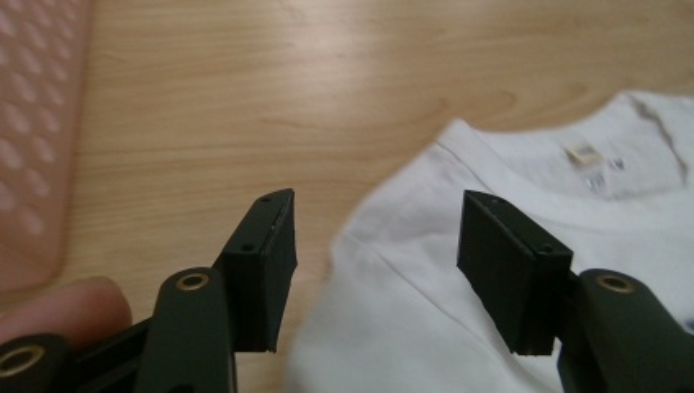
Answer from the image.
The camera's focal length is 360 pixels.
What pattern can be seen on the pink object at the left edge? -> Rows of small, pale oval shapes
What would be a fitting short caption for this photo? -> Gripper reaching toward a white shirt
distance camera the basket at (31, 123)
Answer in millimeters. A rough figure will do. -> ~129 millimeters.
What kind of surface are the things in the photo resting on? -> They are resting on a light brown surface with a wood grain look.
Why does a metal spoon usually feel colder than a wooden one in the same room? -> Metal conducts heat away from your hand faster than wood does.
Need depth of the shirt at (573, 213) from the camera. Answer in millimeters. A rough figure will do. -> ~159 millimeters.
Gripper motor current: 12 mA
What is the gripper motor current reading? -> 12 mA
